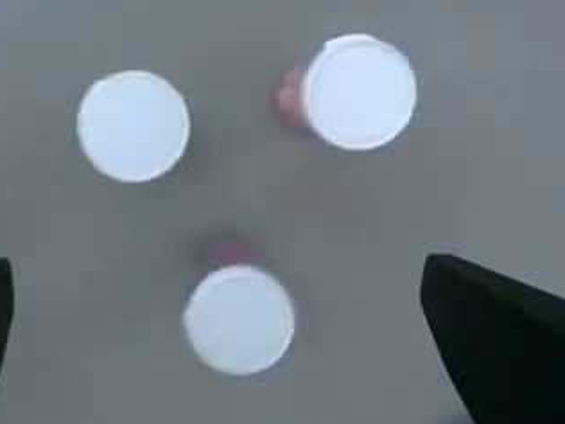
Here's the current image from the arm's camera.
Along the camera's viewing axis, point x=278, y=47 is 0.197 metres out.
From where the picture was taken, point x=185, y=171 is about 0.199 metres away.
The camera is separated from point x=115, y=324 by 0.204 metres.
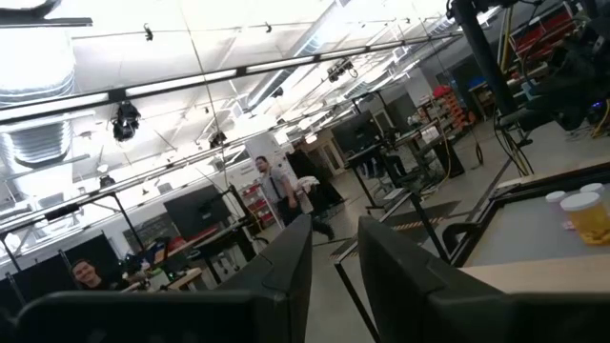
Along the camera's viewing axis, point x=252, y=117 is 4.752 metres out.
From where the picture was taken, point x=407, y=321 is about 0.066 metres away.
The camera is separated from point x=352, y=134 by 3.806 metres.
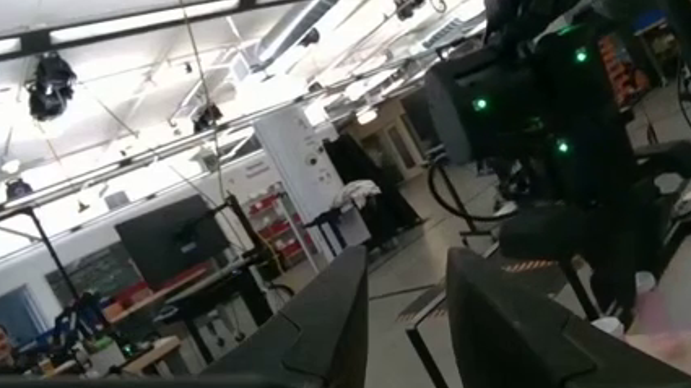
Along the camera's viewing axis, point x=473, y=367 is 0.087 metres out.
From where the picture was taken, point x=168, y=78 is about 4.620 metres away.
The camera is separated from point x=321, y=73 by 4.933 metres.
